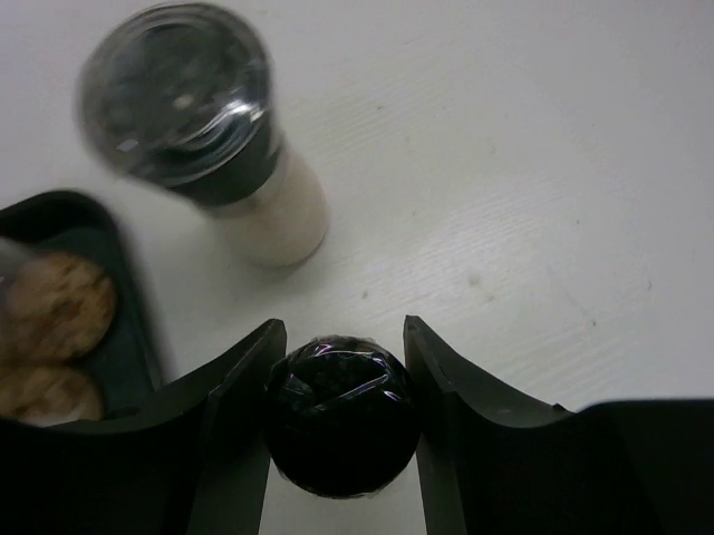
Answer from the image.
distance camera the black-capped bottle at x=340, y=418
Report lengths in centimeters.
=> The black-capped bottle at x=340, y=418 lies at roughly 10.7 cm from the camera.
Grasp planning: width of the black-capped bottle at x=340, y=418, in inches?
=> Side to side, the width of the black-capped bottle at x=340, y=418 is about 1.5 in.
